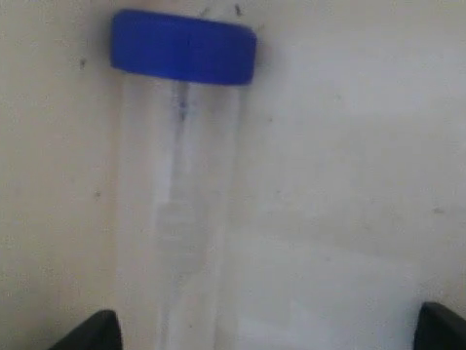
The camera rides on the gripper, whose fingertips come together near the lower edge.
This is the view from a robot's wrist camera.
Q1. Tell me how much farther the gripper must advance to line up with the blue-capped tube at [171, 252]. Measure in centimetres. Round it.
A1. 3 cm along the approach axis.

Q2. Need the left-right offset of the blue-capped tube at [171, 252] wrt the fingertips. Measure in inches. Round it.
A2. Roughly 1 in left for the blue-capped tube at [171, 252].

